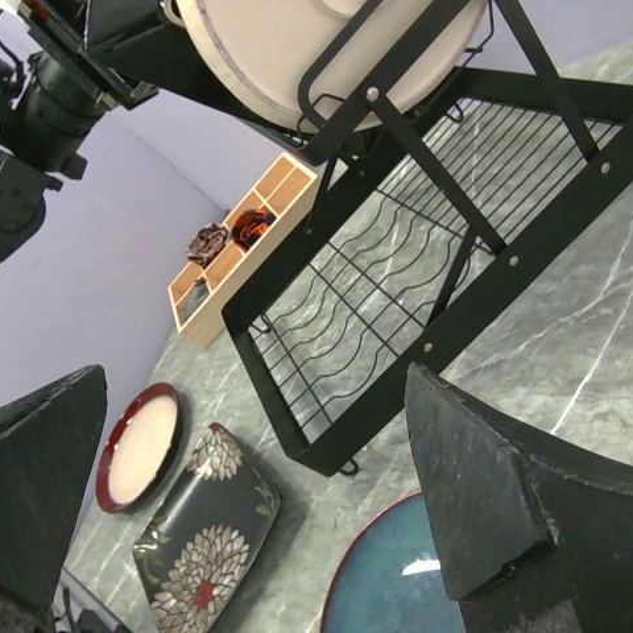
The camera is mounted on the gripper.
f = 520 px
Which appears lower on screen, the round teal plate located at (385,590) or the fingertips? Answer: The round teal plate located at (385,590).
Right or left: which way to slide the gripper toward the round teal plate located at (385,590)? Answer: Right.
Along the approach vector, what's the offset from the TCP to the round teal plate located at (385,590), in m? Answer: Roughly 0.008 metres.
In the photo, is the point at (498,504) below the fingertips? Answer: Yes.
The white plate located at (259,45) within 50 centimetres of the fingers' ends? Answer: Yes.
